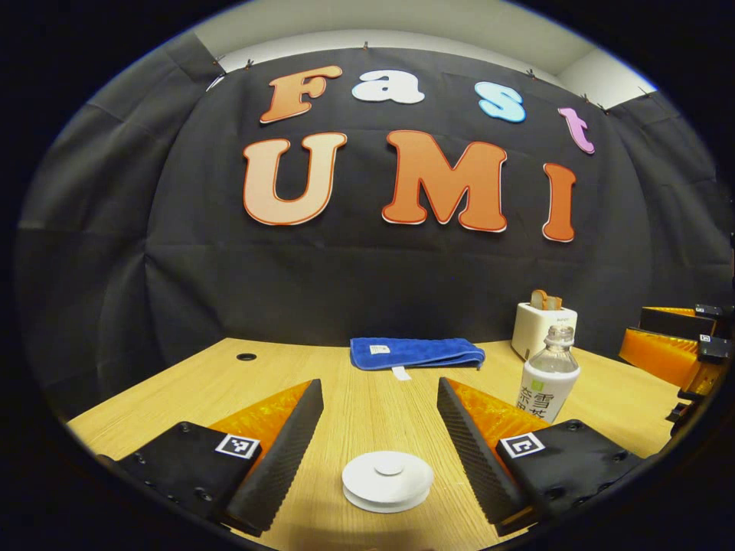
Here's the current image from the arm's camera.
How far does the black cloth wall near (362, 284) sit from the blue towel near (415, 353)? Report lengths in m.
0.242 m
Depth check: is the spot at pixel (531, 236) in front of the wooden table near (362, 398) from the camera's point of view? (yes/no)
no
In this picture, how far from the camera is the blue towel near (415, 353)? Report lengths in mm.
559 mm
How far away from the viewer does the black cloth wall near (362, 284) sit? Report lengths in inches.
25.0 in
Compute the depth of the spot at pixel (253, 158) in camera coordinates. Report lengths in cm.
57.3 cm
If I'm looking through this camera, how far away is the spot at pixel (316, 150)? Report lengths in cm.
57.6 cm
